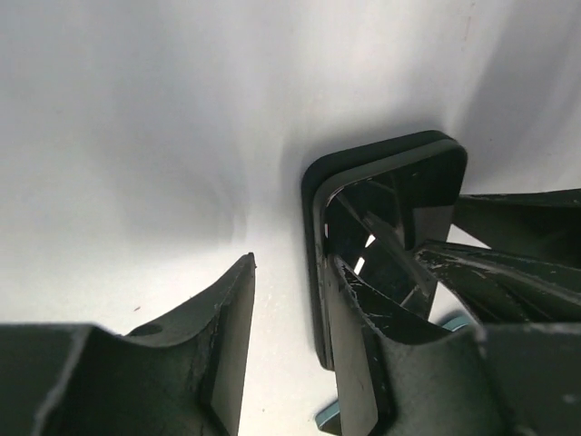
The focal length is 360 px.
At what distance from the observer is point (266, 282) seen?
18.1 cm

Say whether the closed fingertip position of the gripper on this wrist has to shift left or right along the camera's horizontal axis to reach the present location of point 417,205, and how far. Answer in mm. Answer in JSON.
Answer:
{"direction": "right", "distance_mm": 58}

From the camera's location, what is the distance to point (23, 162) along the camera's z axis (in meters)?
0.114

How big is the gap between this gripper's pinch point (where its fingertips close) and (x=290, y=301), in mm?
52

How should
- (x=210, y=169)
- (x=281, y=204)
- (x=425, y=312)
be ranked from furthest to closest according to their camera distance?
(x=425, y=312) → (x=281, y=204) → (x=210, y=169)

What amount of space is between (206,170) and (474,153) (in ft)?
0.439

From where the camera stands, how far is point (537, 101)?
0.174 m

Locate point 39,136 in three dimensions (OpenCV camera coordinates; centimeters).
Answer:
(-8.1, -2.7, 11.2)

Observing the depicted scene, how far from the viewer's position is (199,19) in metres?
0.109

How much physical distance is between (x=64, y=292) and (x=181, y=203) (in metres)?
0.062

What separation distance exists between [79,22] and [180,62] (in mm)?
29

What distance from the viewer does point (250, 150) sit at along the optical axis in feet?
0.456

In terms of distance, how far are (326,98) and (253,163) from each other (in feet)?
0.125

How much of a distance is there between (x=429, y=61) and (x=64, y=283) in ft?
0.572

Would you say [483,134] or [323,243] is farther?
[483,134]

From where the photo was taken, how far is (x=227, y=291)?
103mm

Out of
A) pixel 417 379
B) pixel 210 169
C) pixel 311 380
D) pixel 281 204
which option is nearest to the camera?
pixel 417 379

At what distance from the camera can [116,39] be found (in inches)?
4.13

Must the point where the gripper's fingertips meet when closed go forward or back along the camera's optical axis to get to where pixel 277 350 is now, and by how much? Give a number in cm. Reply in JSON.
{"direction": "forward", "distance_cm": 6.6}

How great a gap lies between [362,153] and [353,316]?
8.6cm

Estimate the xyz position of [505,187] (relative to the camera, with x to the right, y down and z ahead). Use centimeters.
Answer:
(12.2, -1.9, 20.3)

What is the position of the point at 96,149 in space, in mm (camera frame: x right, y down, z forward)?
(-67, -24, 120)

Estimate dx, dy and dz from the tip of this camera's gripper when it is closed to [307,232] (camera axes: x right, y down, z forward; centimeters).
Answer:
(0.8, -1.2, 1.7)

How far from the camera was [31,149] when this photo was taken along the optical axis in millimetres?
113

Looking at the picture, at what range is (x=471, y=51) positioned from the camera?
0.483ft

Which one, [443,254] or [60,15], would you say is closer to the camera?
[60,15]

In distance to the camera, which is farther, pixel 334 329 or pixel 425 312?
pixel 425 312
